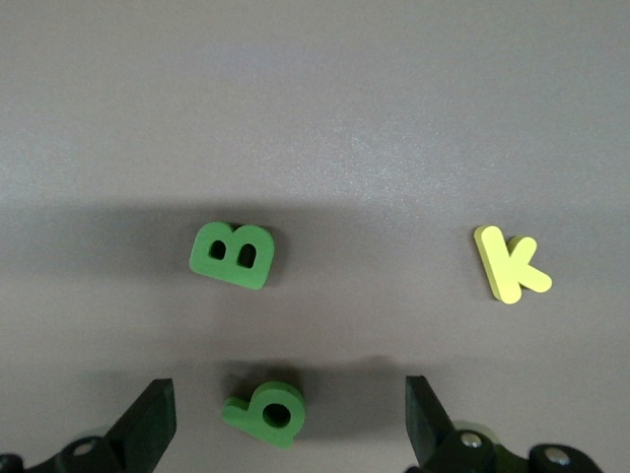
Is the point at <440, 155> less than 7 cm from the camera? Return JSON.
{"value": false}
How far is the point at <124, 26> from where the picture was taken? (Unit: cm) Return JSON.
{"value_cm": 15.4}
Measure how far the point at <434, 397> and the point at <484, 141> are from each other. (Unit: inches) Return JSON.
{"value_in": 4.0}
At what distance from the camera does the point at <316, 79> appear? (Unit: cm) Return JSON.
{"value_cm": 15.7}
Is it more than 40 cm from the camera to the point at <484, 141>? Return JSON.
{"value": false}
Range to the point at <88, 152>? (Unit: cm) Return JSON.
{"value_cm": 15.7}
